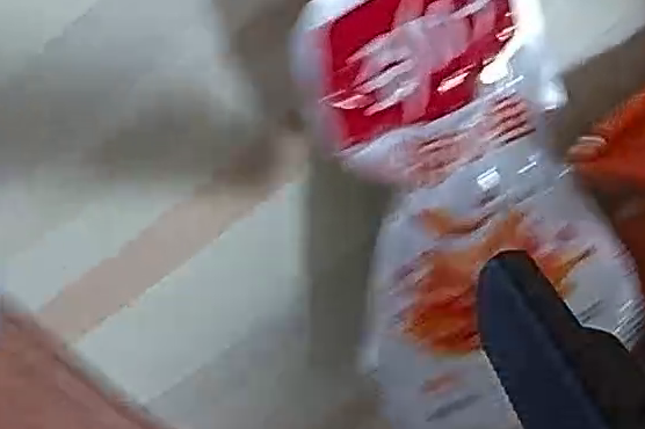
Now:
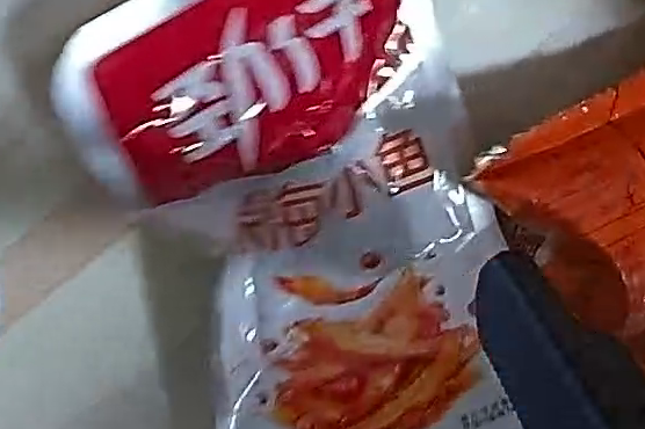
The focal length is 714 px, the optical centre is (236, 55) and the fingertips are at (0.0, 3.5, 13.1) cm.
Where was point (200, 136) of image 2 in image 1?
[384, 90]
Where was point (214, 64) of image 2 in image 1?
[397, 33]
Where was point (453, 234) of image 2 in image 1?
[543, 180]
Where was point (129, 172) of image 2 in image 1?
[334, 116]
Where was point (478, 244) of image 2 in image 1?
[568, 182]
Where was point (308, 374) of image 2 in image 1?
[435, 295]
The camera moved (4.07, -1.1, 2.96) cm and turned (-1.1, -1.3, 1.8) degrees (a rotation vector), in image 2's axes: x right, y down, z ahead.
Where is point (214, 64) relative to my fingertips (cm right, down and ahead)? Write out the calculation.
In image 1: (397, 33)
Lens distortion: small
Corrected for the turn = (397, 33) rotated by (1.1, 1.3, -1.8) degrees = (413, 14)
Parallax in x = 413 − 214 = 199 px
Pixels from centre = 413 − 236 = 177 px
Depth = (focal length × move right − pixels from centre × move ahead) / parallax = (714 × 4.07 − 177 × 2.96) / 199 = (2905.98 − 523.92) / 199 = 2382.06 / 199 = 12.0 cm
Right of the camera = (x − centre x) × depth / focal length = (214 − 236) × 12.0 / 714 = -0.4 cm
Down from the camera = (y − centre y) × depth / focal length = (64 − 55) × 12.0 / 714 = 0.2 cm
From the fingertips = (right, down, depth) − fingertips = (-0.4, 0.2, 12.0) − (0.0, 3.5, 13.1) = (-0.4, -3.3, -1.1) cm
Is that point where the fingertips would close? no
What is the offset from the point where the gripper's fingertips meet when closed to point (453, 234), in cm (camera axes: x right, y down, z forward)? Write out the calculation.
In image 1: (543, 180)
Lens distortion: too large to triangulate
Estimated depth ≈ 14.4 cm
Right of the camera ≈ 4.6 cm
Down from the camera ≈ 3.8 cm
From the fingertips = (right, down, depth) − fingertips = (4.6, 3.8, 14.4) − (0.0, 3.5, 13.1) = (4.6, 0.3, 1.3) cm
Is that point where the fingertips would close? maybe
